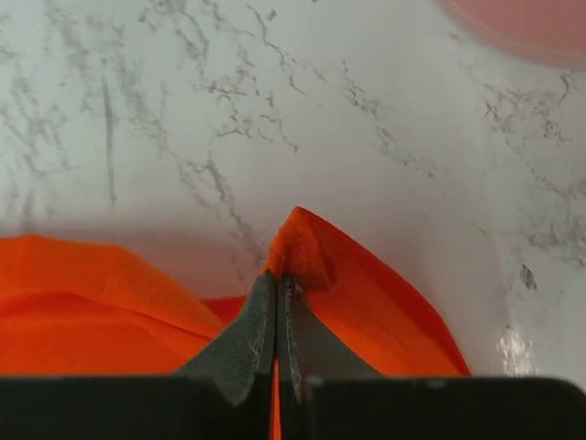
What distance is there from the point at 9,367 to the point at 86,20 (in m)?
0.241

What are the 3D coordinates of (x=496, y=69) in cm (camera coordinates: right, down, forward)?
(10.3, -7.6, 24.5)

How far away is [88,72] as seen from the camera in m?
0.326

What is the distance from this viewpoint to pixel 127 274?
10.53 inches

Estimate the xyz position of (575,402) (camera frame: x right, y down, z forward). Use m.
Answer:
(0.020, 0.013, 0.033)

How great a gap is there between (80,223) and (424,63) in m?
0.236

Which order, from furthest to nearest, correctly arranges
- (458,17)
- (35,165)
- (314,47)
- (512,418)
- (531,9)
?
(35,165) > (314,47) > (458,17) > (531,9) > (512,418)

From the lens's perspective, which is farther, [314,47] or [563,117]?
[314,47]

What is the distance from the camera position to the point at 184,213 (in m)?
0.294

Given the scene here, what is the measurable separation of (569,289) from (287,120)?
0.169 m

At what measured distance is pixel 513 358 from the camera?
0.233 m

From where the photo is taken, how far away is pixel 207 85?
0.296 metres

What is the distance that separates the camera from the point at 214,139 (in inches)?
11.47

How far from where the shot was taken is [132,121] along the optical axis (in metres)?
0.311

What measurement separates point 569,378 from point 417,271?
0.275 feet

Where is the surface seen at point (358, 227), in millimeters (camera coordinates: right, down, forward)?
(35, 4, 261)

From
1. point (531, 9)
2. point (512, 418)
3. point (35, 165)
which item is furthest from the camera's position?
point (35, 165)

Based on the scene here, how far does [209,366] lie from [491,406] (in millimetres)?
57

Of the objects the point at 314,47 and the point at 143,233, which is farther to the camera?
the point at 143,233

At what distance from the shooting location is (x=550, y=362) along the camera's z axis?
227 millimetres

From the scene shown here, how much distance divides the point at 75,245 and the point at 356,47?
0.652 ft

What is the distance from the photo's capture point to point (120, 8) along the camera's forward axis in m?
0.321

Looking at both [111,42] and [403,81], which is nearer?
[403,81]
